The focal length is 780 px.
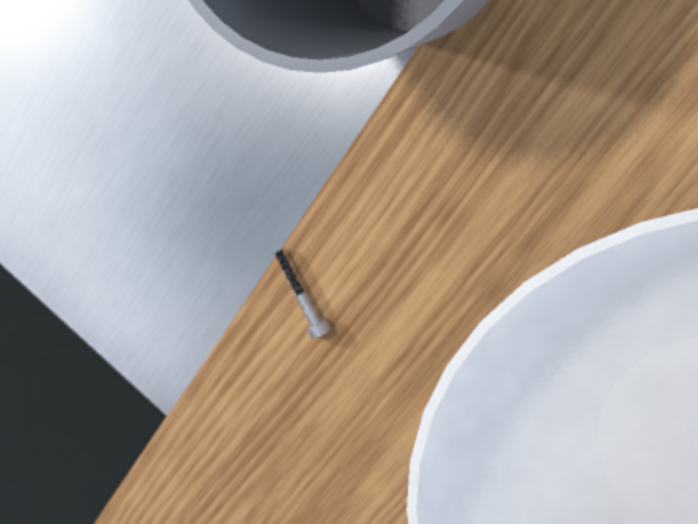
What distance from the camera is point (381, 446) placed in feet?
1.088

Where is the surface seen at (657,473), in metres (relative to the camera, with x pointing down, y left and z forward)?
(0.080, -0.116, 0.298)

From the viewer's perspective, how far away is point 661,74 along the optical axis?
10.79 inches

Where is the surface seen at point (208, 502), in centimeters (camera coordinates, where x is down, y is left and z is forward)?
(11.4, 6.6, 36.3)

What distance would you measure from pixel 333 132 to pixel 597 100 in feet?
0.318

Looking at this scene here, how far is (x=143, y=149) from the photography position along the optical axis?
33.4 centimetres

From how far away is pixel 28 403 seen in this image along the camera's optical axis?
2.614 ft

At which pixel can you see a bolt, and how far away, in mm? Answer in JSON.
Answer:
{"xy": [303, 298], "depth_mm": 320}

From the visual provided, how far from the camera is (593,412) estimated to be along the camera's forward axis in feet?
0.981

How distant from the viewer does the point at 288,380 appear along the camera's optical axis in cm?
33.7

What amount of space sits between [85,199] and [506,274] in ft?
0.613

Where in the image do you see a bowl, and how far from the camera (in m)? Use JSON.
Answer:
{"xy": [636, 459], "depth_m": 0.299}

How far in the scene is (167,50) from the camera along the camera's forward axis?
1.056 feet

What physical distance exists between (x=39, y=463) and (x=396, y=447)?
53.9 centimetres

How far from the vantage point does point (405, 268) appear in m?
0.313
